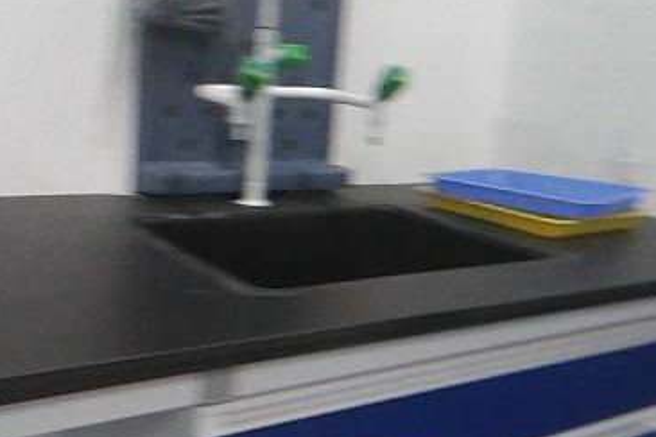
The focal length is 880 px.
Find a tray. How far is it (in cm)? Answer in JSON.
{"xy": [461, 185], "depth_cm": 150.7}
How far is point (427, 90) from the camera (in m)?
1.800
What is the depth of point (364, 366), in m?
0.929
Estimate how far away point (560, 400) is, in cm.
116.0
